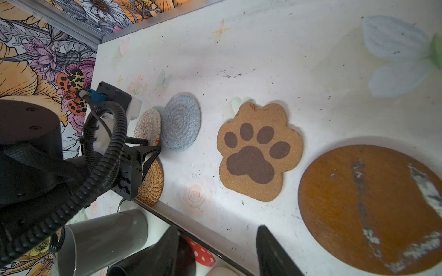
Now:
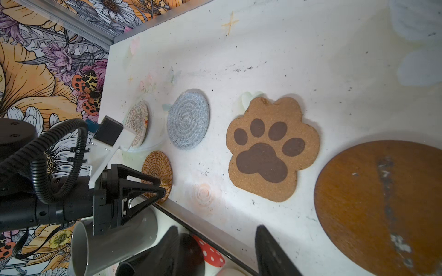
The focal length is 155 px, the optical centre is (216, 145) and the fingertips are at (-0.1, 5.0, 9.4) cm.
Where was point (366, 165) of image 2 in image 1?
[343, 167]
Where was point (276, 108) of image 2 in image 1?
[263, 113]
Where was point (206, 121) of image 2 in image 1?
[197, 124]
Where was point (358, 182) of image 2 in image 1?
[335, 183]
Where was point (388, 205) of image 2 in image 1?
[361, 202]
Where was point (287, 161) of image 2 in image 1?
[274, 163]
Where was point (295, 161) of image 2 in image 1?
[281, 163]
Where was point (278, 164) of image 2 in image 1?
[266, 166]
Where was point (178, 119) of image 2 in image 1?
[169, 122]
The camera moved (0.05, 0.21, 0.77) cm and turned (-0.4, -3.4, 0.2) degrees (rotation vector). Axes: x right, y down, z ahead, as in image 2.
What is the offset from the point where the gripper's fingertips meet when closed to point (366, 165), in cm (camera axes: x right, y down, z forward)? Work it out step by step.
In image 1: (343, 167)
Lens distortion: small
With the camera's turn undone = (343, 167) rotated by (0.4, 3.4, -0.2) degrees = (359, 167)
Shift in x = 359 − 366 = -7 px, too small to triangulate
Depth ≈ 14.0 cm
Right of the camera ≈ 13.6 cm
Down from the camera ≈ 1.6 cm
Offset = (right, down, depth) − fingertips = (13.6, 1.6, 14.0) − (-0.1, 5.0, 9.4) = (13.7, -3.4, 4.6) cm
Would closing now pinch that exact spot? no
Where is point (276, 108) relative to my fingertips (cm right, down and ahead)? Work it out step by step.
In image 1: (263, 113)
Lens distortion: small
With the camera's turn undone = (263, 113) rotated by (0.4, 3.4, -0.2) degrees = (273, 111)
Shift in x = 273 − 276 = -3 px, too small to triangulate
Depth ≈ 19.6 cm
Right of the camera ≈ 7.6 cm
Down from the camera ≈ -4.4 cm
Offset = (right, down, depth) − fingertips = (7.6, -4.4, 19.6) − (-0.1, 5.0, 9.4) = (7.7, -9.4, 10.2) cm
Would closing now pinch that exact spot? no
